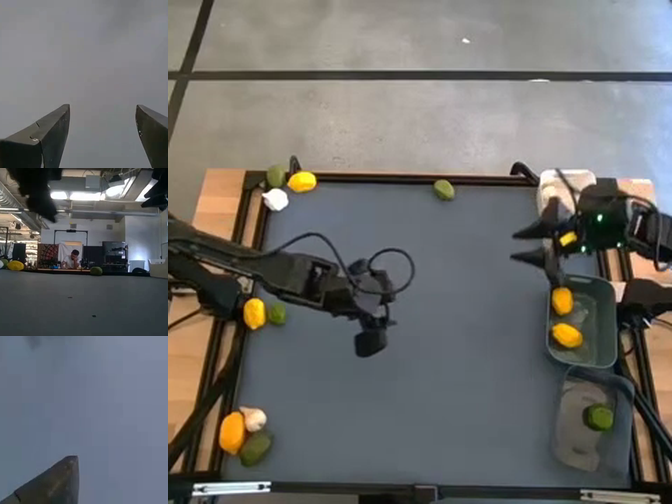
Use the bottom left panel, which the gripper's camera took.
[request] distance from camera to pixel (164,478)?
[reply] 35.4cm.
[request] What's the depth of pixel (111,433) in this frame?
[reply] Looks like 42.0cm.
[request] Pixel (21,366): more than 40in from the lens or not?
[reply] Nope
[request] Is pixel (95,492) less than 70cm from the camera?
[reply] Yep
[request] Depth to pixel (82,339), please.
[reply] It's 58.6cm away.
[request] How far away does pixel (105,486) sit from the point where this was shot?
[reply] Its depth is about 37.0cm.
